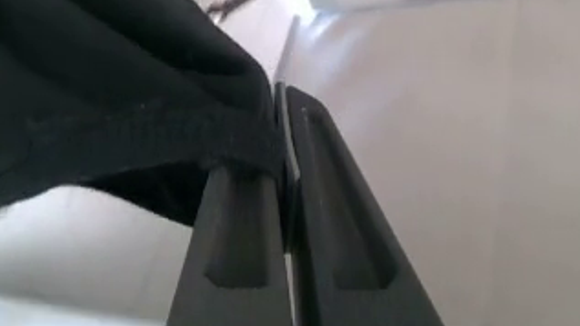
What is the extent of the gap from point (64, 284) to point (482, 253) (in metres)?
0.747

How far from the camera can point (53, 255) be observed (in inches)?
39.34

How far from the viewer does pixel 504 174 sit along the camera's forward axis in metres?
1.188

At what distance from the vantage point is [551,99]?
48.40 inches

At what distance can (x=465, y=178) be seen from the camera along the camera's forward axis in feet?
3.981

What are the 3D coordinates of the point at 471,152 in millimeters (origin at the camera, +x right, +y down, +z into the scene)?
(357, -23, 1236)

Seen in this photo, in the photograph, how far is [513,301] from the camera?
42.01 inches

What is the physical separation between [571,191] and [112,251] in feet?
2.762

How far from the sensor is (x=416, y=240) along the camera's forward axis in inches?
46.70

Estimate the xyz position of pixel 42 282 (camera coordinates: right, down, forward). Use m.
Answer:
(-0.421, 0.204, 0.982)

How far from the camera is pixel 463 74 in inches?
52.80

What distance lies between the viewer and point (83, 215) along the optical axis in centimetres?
105.2

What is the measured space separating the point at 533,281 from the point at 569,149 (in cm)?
26.6

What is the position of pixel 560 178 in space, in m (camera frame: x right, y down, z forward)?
(0.486, 0.026, 1.140)

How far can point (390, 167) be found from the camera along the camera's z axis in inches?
50.83

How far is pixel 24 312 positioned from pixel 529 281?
2.724 feet
